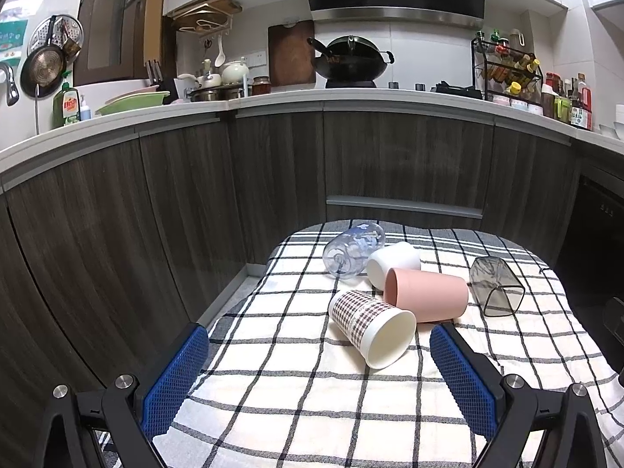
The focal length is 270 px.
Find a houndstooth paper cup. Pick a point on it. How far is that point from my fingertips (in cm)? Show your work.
Where the fingertips would meet: at (318, 318), depth ≈ 13.1 cm
Houndstooth paper cup: at (368, 328), depth ≈ 25.6 cm
Ahead = object depth - fingertip depth = 25.6 - 13.1 = 12.5 cm
Right of the fingertips ≈ 4.9 cm
Down from the fingertips ≈ 4.4 cm
Total distance = sqrt(ahead^2 + right^2 + down^2) = sqrt(12.5^2 + 4.9^2 + 4.4^2) = 14.1 cm
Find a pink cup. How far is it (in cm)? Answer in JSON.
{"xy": [427, 294], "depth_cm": 29.8}
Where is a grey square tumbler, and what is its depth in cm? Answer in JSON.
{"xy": [496, 285], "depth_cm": 31.0}
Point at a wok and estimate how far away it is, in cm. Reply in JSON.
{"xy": [351, 60], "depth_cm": 84.1}
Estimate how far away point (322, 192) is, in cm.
97.0
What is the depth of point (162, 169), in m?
0.649
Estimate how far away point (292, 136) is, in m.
0.890
